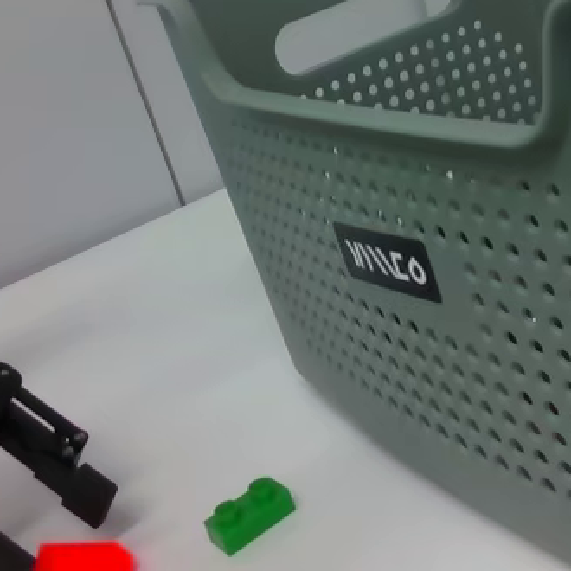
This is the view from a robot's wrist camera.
[INFO] true length of the block @ [241, 519] (centimetres): 3
[INFO] viewer distance to the block @ [241, 519] (centimetres): 40
